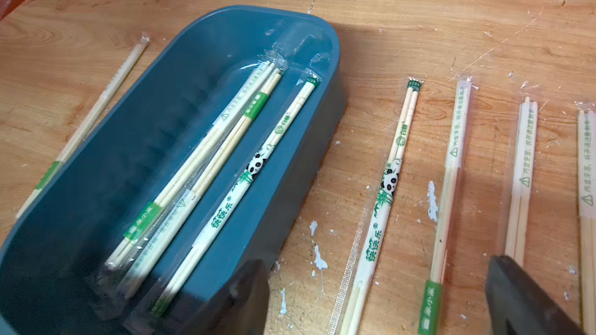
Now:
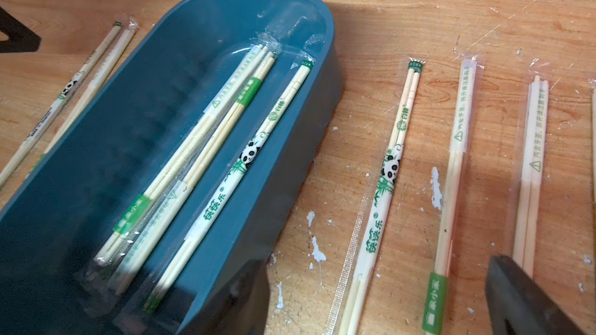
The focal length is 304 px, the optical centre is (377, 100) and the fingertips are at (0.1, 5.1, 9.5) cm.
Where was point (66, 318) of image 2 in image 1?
[77, 318]
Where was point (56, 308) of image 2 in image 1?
[69, 309]
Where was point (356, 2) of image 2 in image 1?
[359, 23]
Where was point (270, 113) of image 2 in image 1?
[275, 127]
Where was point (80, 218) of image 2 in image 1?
[92, 224]
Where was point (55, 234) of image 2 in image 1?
[68, 239]
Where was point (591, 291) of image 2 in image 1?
[575, 299]
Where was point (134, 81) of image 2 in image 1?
[148, 93]
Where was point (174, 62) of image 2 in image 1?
[186, 76]
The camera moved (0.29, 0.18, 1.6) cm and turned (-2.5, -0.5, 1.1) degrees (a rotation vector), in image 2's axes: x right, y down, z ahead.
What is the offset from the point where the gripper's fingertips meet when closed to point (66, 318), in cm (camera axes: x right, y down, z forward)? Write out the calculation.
Match in image 1: (77, 318)
Lens distortion: small
Corrected for the turn = (77, 318) rotated by (2.5, 0.5, -1.1) degrees = (95, 302)
Parallax in x = 95 − 66 = 29 px
Pixels from centre = 95 − 377 = -282 px
Depth = (focal length × move right − pixels from centre × move ahead) ÷ parallax = (304 × 0.29 − (-282) × 1.6) ÷ 29 = (88.16 − (-451.2)) ÷ 29 = 539.36 ÷ 29 = 18.6 cm
Right of the camera ≈ -19.1 cm
Down from the camera ≈ 12.5 cm
Offset = (right, down, depth) − fingertips = (-19.1, 12.5, 18.6) − (0.1, 5.1, 9.5) = (-19.2, 7.4, 9.1) cm
Between the fingers? no
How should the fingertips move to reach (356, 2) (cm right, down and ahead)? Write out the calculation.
Match in image 1: (359, 23)
Lens distortion: small
Corrected for the turn = (359, 23) rotated by (2.5, 0.5, -1.1) degrees = (360, 9)
Parallax in y = 9 − 2 = 7 px, too small to triangulate
Depth by eye ≈ 32.0 cm
Right of the camera ≈ -2.2 cm
Down from the camera ≈ -9.6 cm
Offset = (right, down, depth) − fingertips = (-2.2, -9.6, 32.0) − (0.1, 5.1, 9.5) = (-2.3, -14.7, 22.5) cm
Between the fingers? no
